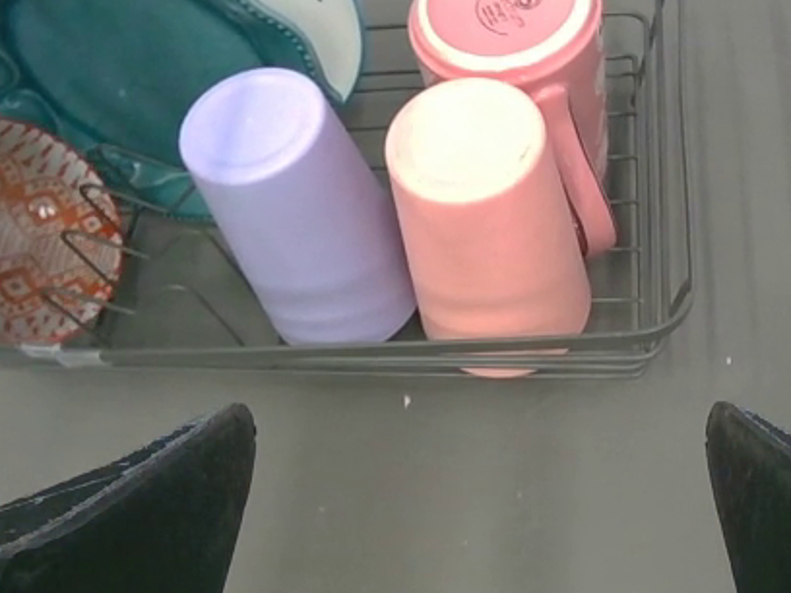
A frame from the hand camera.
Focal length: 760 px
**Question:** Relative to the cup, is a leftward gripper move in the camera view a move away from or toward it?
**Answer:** Toward

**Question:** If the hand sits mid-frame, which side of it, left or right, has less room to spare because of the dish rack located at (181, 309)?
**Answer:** Left

